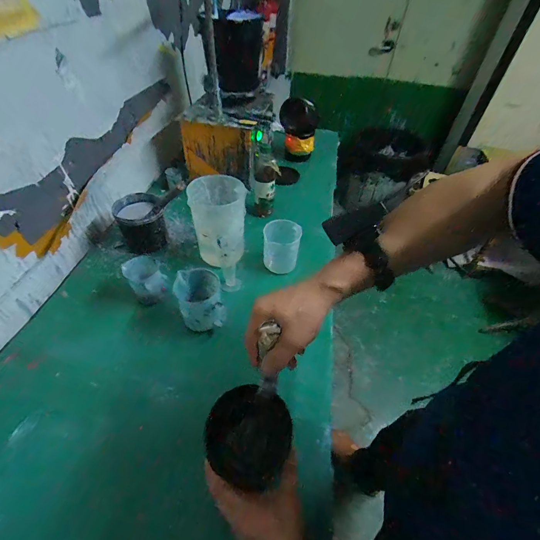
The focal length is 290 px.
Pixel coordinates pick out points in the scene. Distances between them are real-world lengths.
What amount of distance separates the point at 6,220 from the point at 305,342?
651mm

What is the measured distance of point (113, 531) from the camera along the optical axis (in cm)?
48.6

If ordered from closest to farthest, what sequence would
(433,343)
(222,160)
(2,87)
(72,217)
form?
(433,343) → (2,87) → (72,217) → (222,160)

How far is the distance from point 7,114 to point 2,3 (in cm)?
18.0

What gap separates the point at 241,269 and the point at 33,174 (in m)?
0.515

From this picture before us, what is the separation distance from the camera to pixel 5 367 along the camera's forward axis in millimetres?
597

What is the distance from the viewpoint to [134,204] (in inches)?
31.53

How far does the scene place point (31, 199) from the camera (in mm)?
634

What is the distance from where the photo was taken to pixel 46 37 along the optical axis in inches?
23.68

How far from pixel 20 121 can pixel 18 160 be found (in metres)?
0.077

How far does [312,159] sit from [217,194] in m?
0.655

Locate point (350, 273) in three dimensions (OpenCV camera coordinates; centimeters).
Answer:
(9.5, 0.4, 34.5)

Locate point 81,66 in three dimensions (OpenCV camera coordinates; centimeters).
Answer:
(-45.1, -48.6, 69.8)

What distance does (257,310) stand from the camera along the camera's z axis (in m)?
0.358

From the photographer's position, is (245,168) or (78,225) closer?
(78,225)

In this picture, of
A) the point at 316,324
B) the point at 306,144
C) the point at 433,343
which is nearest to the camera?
the point at 316,324

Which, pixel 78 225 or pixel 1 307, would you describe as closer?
pixel 1 307

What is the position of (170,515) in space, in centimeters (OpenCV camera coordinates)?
(-17.9, 44.1, 52.6)

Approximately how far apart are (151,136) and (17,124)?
17.44 inches

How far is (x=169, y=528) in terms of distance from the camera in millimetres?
512

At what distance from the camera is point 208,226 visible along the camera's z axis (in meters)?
0.682

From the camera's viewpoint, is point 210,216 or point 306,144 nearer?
point 210,216

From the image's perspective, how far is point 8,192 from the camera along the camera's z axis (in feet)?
1.919
